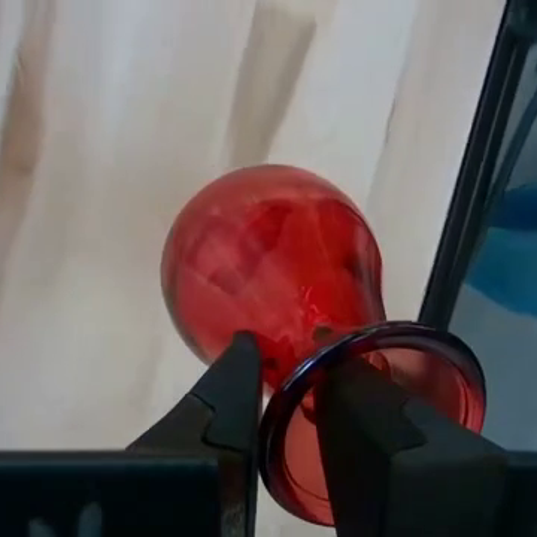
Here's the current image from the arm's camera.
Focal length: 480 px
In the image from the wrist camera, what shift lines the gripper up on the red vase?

Left 0.4 centimetres and up 1.8 centimetres

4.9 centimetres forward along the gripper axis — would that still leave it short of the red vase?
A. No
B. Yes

A

